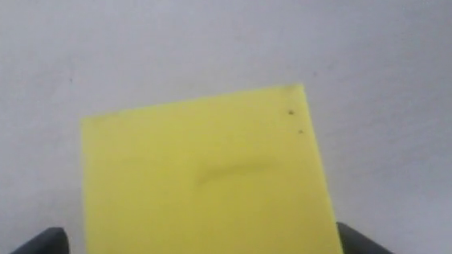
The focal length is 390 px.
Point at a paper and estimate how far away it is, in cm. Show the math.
Pixel: (213, 246)
Opposite edges: (86, 236), (330, 204)
Size in the image = sqrt((330 - 86)^2 + (236 - 204)^2) = 246 px
True size: about 6.0 cm
Distance = focal length * true size / size in the image = 390 * 6.0 / 246 = 9.5 cm
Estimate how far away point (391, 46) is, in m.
0.178
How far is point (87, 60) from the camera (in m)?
0.190
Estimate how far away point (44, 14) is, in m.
0.202
